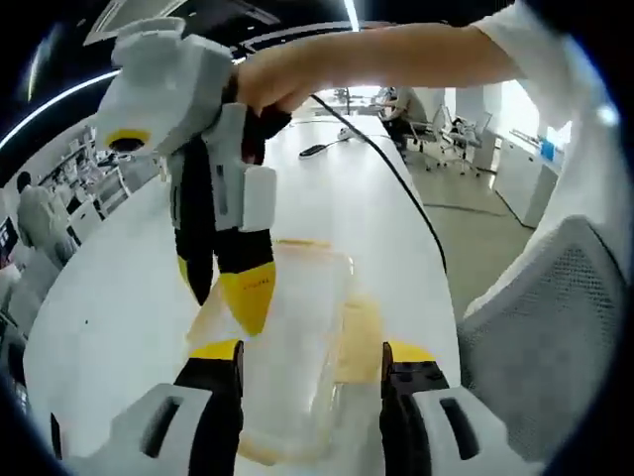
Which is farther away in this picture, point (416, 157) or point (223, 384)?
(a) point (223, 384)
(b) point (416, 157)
(b)
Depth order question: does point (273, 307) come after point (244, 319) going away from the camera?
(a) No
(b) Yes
(b)
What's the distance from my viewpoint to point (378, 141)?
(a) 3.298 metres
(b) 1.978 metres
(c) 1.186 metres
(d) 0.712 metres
(d)
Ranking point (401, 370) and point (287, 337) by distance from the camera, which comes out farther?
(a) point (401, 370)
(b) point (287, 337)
(b)
